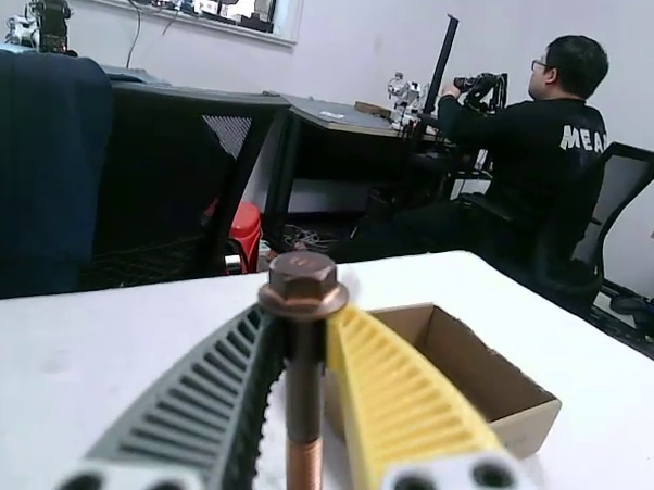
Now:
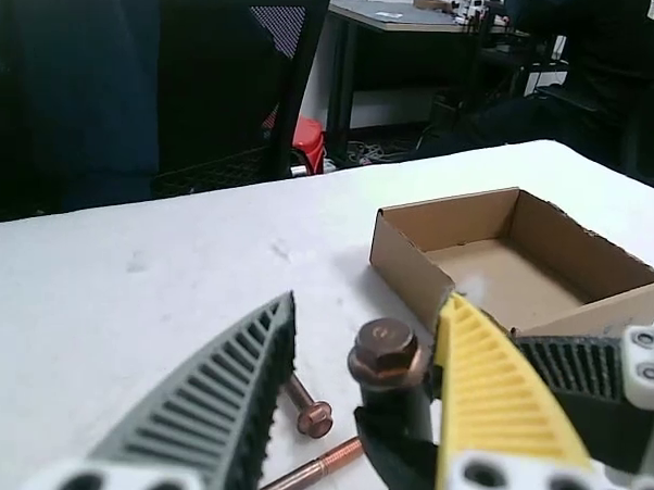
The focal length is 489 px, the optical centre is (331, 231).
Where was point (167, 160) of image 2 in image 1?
[100, 245]
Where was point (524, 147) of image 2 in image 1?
[443, 257]
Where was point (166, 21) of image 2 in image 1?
[118, 121]
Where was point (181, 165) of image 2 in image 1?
[114, 251]
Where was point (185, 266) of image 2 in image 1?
[106, 368]
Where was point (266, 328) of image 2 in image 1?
on the gripper
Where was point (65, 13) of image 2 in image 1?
[19, 111]
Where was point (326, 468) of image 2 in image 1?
out of view
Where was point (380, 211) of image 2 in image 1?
hidden
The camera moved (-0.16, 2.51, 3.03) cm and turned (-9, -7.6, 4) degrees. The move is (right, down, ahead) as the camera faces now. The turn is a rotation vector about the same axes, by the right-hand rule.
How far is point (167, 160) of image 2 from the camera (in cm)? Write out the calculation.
In image 1: (100, 245)
Lens distortion: small
With the camera's turn undone = (100, 245) rotated by (9, 7.6, -4) degrees = (173, 182)
Disparity in y = 182 - 160 = 22 px
Pixels from centre = 182 - 231 = -49 px
Depth = (focal length × move down - pixels from centre × move ahead) / disparity = (489 × 2.51 - (-49) × 3.03) / 22 = (1227.39 - (-148.47)) / 22 = 1375.86 / 22 = 62.5 cm
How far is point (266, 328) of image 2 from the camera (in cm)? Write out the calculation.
In image 1: it moves with the camera, so can't triangulate
Depth by eye ≈ 11.7 cm
